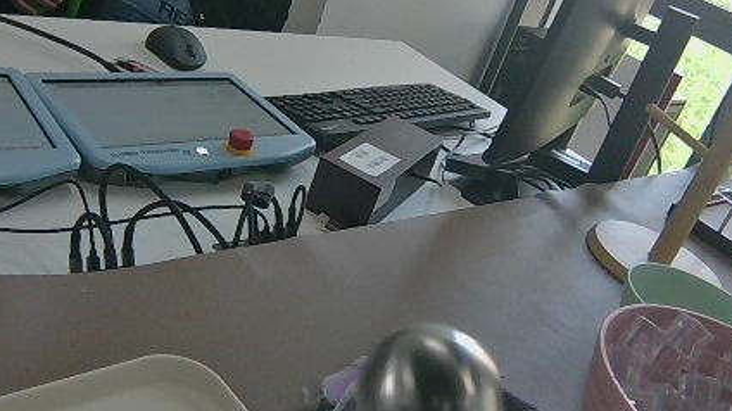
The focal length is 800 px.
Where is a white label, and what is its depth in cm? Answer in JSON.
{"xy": [365, 158], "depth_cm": 94.3}
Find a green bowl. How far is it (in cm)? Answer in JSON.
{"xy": [656, 284], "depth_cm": 71.7}
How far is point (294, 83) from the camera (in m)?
1.266
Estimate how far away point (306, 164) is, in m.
1.010
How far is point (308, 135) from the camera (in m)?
1.018
